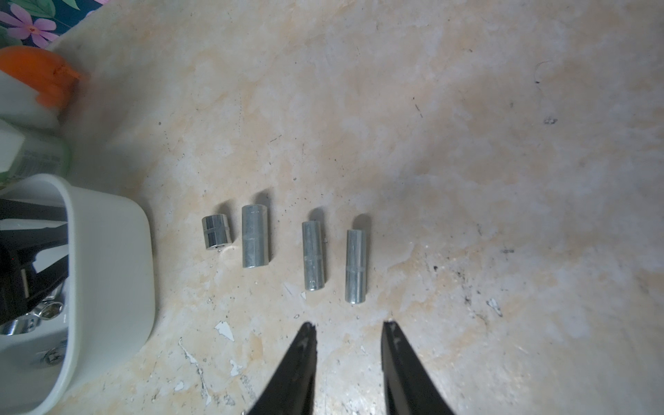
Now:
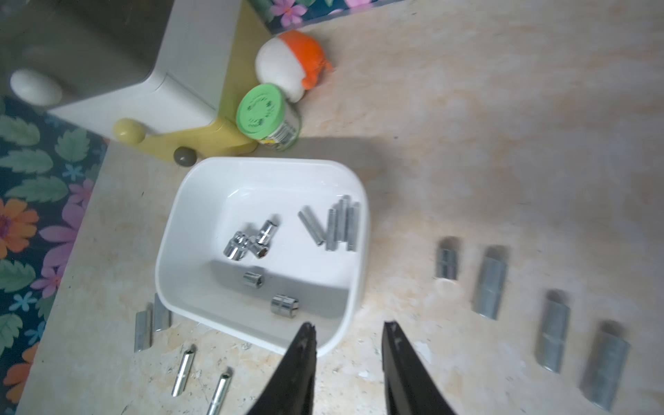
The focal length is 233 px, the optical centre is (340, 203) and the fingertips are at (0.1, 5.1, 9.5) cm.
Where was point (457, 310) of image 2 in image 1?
[243, 272]
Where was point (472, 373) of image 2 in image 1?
[267, 329]
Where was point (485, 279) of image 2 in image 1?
[244, 229]
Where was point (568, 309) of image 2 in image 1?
[318, 222]
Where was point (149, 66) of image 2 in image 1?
out of view
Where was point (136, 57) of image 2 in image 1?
out of view
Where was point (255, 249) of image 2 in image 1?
[41, 309]
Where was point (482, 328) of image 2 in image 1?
[266, 279]
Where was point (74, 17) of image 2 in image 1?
out of view
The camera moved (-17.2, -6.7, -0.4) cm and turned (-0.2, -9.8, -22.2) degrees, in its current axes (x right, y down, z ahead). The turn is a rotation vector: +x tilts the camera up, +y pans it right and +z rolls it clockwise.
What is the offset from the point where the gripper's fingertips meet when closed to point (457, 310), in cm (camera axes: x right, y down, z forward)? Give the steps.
Match in image 1: (243, 272)
Lens distortion: small
Corrected for the turn = (243, 272) rotated by (0.2, 9.8, 22.2) degrees = (269, 235)
Shift in x = 269 − 457 = -188 px
Pixels from centre = 269 − 340 = -71 px
Depth = (focal length × move right − pixels from centre × move ahead) ÷ shift = (233 × (-17.2) − (-71) × (-0.4)) ÷ (-188) = (-4007.6 − 28.4) ÷ (-188) = -4036 ÷ (-188) = 21.5 cm
Right of the camera ≈ 10.7 cm
Down from the camera ≈ 9.3 cm
From the fingertips = (right, down, depth) − fingertips = (10.7, 9.3, 21.5) − (0.1, 5.1, 9.5) = (10.6, 4.2, 12.0) cm
Between the fingers? no
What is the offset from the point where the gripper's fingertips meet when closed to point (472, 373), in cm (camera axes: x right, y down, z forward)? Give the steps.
Match in image 1: (267, 329)
Lens distortion: small
Corrected for the turn = (267, 329) rotated by (0.2, 9.8, 22.2) degrees = (269, 294)
Shift in x = 269 − 472 = -203 px
Pixels from centre = 269 − 340 = -71 px
Depth = (focal length × move right − pixels from centre × move ahead) ÷ shift = (233 × (-17.2) − (-71) × (-0.4)) ÷ (-203) = (-4007.6 − 28.4) ÷ (-203) = -4036 ÷ (-203) = 19.9 cm
Right of the camera ≈ 11.2 cm
Down from the camera ≈ 13.6 cm
From the fingertips = (right, down, depth) − fingertips = (11.2, 13.6, 19.9) − (0.1, 5.1, 9.5) = (11.1, 8.5, 10.4) cm
Between the fingers? no
